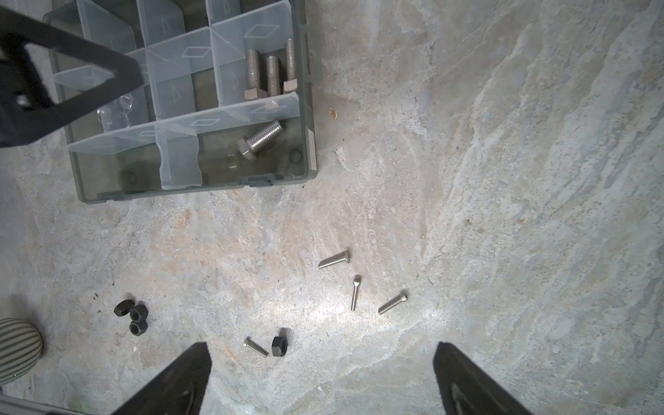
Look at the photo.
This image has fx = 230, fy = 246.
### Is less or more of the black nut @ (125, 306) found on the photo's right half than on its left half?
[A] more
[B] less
[B]

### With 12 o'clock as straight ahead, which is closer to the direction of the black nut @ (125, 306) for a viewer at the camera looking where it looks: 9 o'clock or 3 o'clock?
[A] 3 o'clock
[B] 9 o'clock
[B]

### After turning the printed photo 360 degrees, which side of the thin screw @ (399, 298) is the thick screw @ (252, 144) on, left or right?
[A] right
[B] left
[B]

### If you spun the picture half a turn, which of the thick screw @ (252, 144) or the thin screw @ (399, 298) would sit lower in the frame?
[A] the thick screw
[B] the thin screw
[A]

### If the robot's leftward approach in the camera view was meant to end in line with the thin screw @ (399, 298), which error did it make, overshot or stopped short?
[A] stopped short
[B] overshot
[B]

